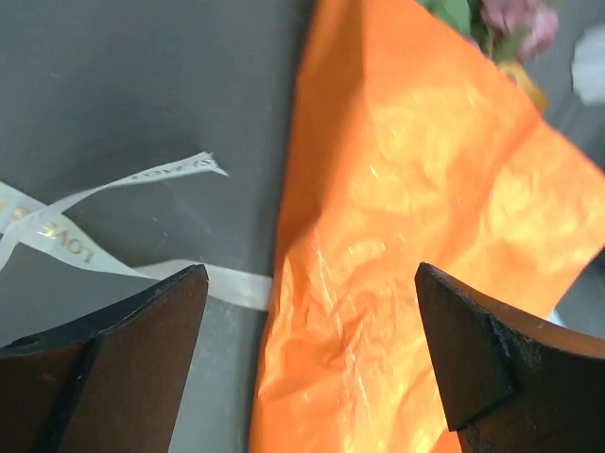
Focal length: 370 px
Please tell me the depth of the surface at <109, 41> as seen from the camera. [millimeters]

216

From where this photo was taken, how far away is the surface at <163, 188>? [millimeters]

244

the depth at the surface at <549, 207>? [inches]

10.3

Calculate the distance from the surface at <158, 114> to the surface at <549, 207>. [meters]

0.276

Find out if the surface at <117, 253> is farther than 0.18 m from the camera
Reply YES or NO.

YES

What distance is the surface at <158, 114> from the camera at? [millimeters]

235

